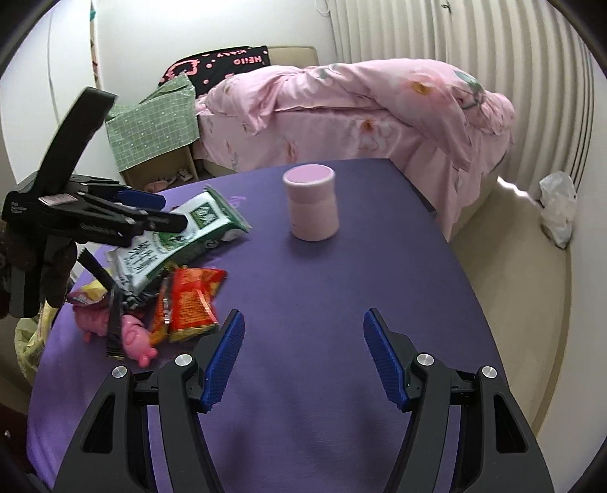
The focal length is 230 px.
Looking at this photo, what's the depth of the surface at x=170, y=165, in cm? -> About 173.2cm.
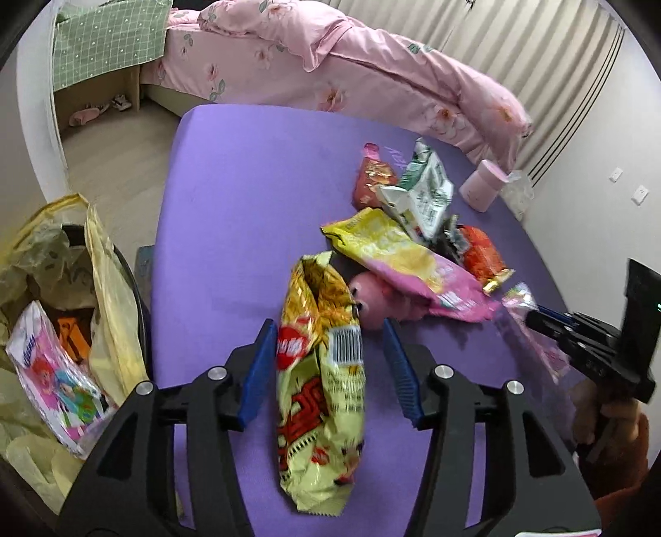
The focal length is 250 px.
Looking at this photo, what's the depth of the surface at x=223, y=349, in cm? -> About 12.9cm.
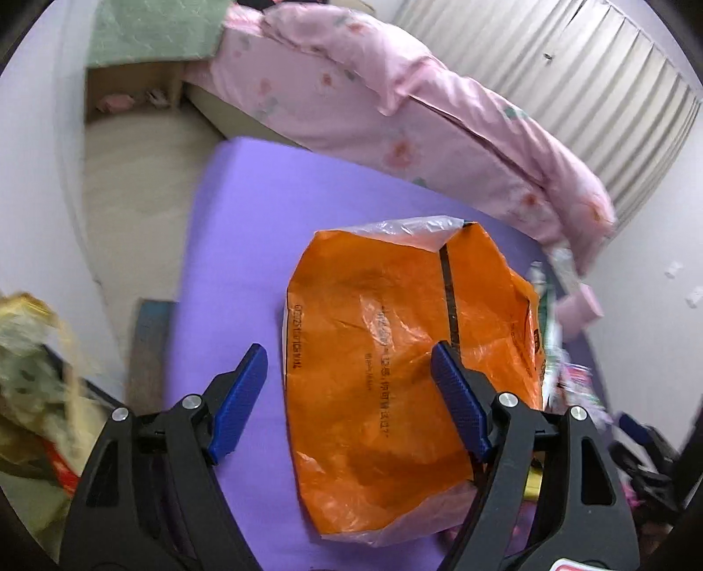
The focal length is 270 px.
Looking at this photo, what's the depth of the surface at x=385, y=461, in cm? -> About 9.1cm.
